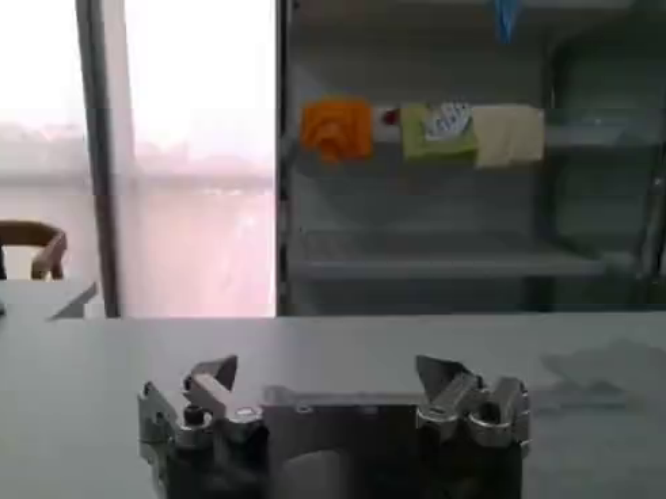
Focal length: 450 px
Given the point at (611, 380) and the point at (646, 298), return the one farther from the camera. the point at (646, 298)
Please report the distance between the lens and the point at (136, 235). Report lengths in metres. 1.76 m
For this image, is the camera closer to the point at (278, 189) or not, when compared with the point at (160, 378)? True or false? false
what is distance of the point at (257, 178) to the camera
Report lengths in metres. 1.72 m
